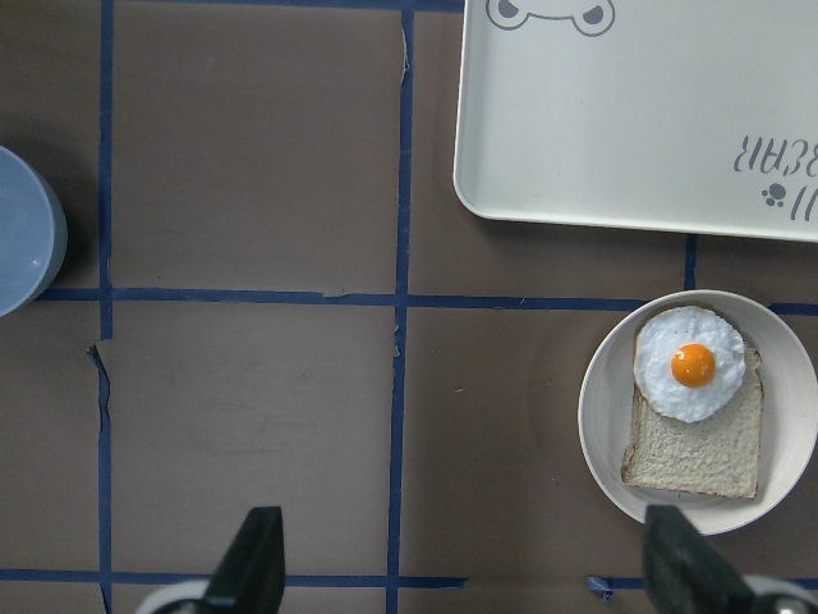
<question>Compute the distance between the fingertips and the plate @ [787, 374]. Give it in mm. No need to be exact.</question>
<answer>431 millimeters</answer>
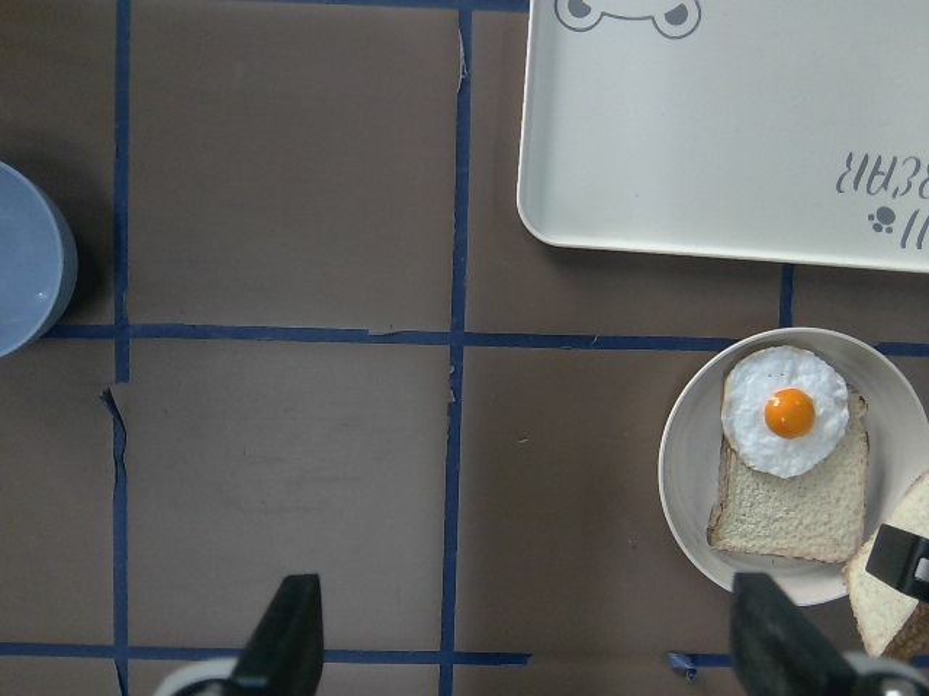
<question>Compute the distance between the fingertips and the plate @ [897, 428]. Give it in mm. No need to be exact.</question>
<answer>432 millimeters</answer>
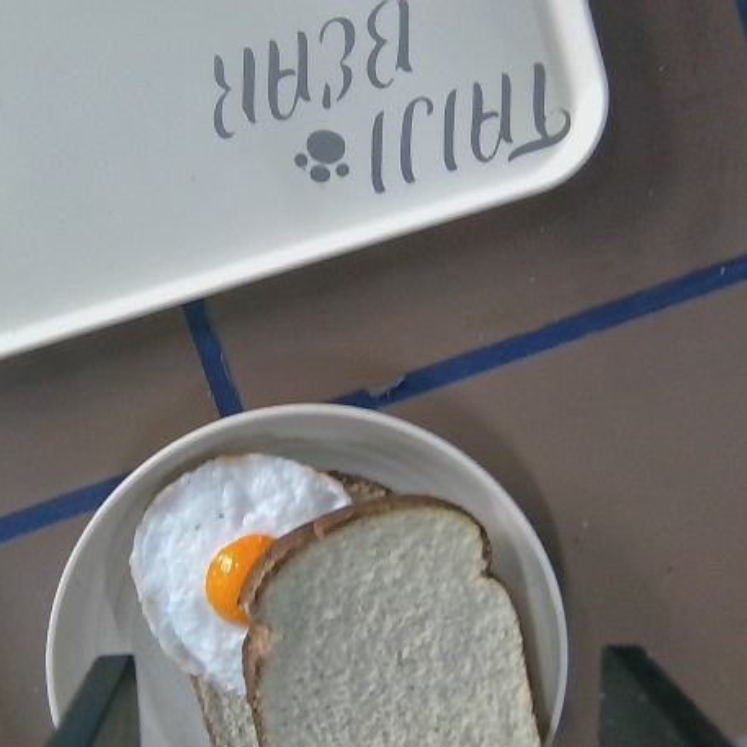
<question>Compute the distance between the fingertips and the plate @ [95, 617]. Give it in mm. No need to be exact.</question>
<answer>165 millimeters</answer>
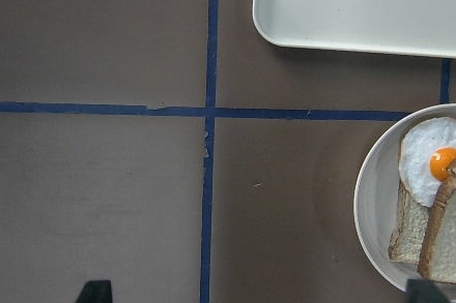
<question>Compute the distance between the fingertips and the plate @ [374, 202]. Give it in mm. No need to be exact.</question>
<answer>360 millimeters</answer>
